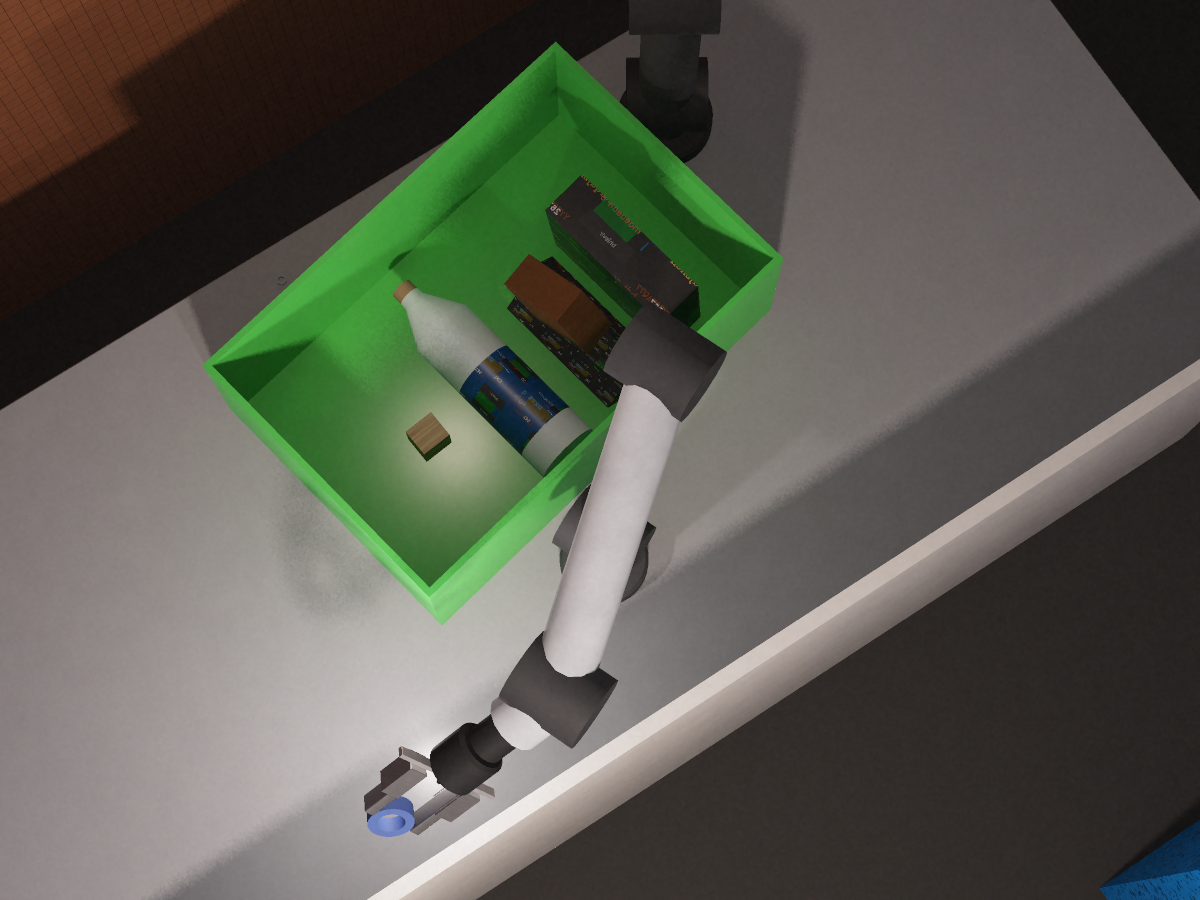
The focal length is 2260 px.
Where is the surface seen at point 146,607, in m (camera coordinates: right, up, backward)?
(-0.581, -0.202, -2.903)

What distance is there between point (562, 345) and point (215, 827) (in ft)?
2.474

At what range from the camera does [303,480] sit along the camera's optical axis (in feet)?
9.463

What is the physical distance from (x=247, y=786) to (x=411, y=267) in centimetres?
71.0

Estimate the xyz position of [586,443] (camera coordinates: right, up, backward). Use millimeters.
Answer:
(-16, 8, -2726)

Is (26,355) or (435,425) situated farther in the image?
(26,355)

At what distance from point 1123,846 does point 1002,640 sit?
14.20 inches

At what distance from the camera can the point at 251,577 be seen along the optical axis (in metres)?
2.912

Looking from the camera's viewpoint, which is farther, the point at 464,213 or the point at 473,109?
the point at 473,109

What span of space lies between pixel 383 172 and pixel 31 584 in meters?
1.083

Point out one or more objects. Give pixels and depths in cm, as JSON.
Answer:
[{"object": "block", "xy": [428, 436], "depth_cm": 290.6}]

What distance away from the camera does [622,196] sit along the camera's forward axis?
9.928 feet

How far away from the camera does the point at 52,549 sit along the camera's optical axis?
2.921 m

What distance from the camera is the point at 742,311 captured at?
284.2 cm

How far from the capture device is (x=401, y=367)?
2972 millimetres

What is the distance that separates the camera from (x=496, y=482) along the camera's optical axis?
2937 mm

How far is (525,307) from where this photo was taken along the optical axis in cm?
294.9

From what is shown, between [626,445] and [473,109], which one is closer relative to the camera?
[626,445]
